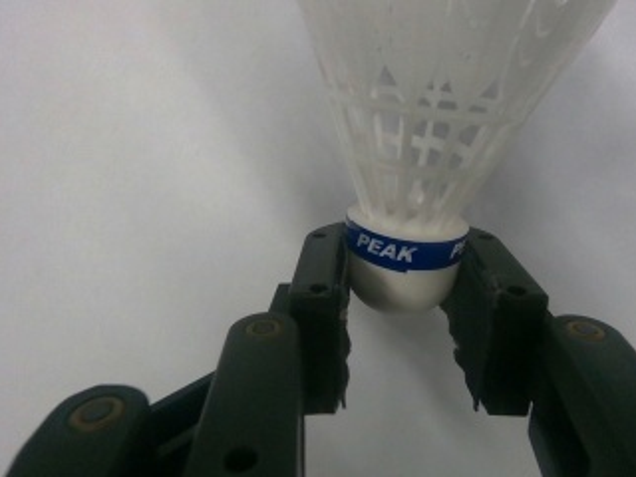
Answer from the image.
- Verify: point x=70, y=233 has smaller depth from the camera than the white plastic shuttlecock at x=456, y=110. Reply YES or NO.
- NO.
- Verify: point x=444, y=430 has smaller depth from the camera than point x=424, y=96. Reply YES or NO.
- NO.
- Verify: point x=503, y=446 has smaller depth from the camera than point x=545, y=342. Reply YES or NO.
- NO.
